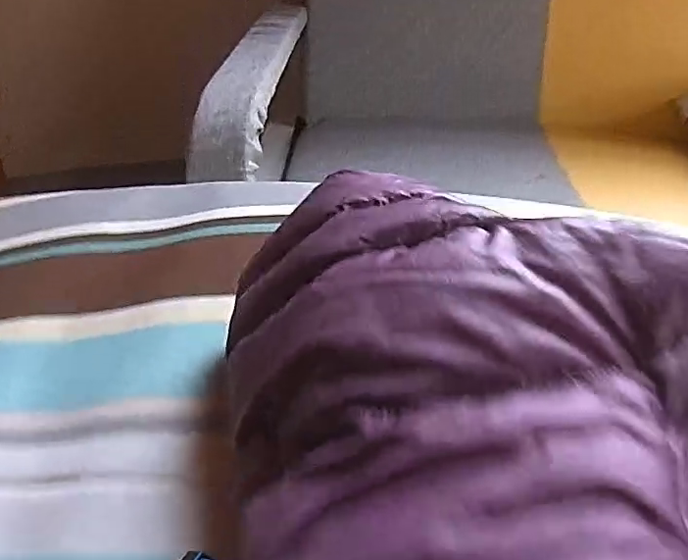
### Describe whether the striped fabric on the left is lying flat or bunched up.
The striped fabric is lying mostly flat.

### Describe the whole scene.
A shiny, quilted purple item, likely a puffer jacket, lies in front on a surface covered with striped fabric. Behind it is a grey and yellow seat with a grey armrest, next to a brown background on the left.

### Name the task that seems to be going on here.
Possibly handling or folding a garment

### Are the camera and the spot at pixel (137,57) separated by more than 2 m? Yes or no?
No

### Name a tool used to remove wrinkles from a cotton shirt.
A clothes iron

